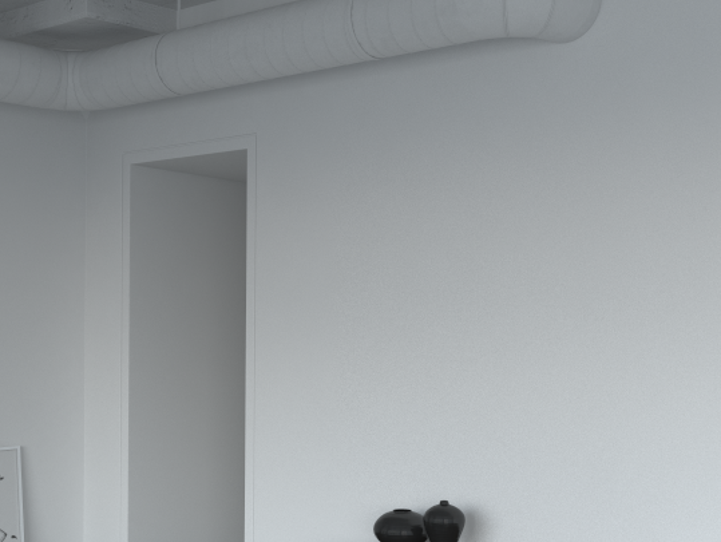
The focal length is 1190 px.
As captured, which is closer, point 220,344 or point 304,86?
point 304,86

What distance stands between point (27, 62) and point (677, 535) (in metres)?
3.88

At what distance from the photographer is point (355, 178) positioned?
5476mm

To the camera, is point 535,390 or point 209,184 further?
point 209,184

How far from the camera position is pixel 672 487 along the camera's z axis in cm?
439

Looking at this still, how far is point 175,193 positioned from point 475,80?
2392 millimetres

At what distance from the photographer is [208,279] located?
7004 mm

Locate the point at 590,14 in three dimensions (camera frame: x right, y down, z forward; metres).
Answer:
(0.89, -0.99, 4.64)

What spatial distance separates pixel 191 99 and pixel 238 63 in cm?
89

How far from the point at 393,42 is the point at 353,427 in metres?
1.75

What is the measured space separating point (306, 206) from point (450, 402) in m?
1.23

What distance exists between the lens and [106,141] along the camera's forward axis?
6.73m

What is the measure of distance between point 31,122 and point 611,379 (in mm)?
3660

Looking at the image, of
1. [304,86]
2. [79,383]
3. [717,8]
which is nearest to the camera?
[717,8]

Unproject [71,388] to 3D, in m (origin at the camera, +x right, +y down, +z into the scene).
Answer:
(-1.65, 0.67, 6.73)

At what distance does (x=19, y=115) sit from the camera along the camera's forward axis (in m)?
6.53

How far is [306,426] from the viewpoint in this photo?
5.63 meters

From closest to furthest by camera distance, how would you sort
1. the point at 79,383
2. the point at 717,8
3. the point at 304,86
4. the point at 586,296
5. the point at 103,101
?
1. the point at 717,8
2. the point at 586,296
3. the point at 304,86
4. the point at 103,101
5. the point at 79,383

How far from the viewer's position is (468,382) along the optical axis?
501cm

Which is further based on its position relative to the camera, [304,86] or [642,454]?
[304,86]

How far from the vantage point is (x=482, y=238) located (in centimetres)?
500

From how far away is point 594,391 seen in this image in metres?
4.62

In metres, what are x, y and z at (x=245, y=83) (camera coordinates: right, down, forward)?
(-0.58, -0.94, 5.99)
